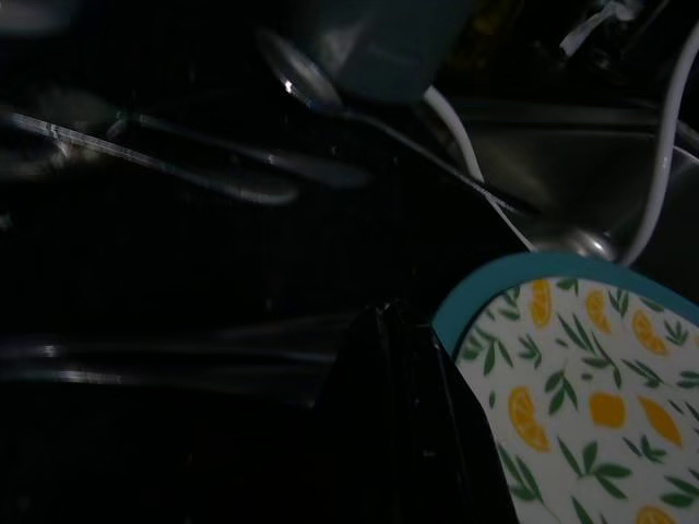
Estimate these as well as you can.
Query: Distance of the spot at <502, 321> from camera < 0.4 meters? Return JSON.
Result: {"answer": true}
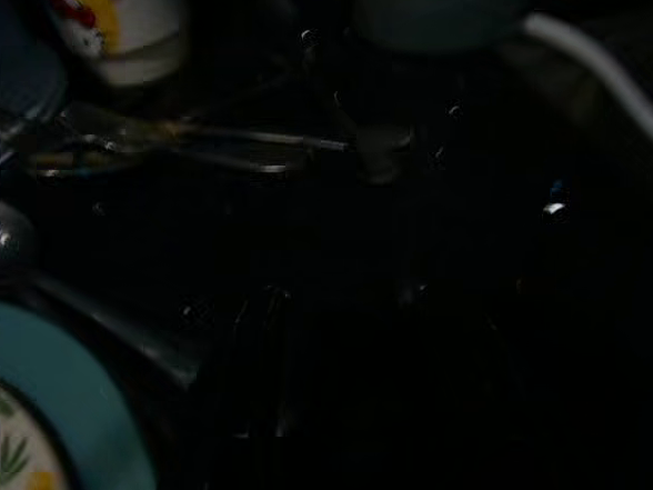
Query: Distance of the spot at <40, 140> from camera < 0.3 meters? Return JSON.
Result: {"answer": true}
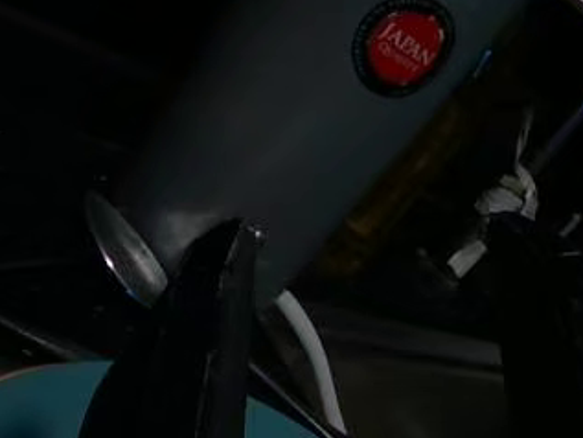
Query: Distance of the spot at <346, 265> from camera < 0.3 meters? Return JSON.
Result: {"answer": false}
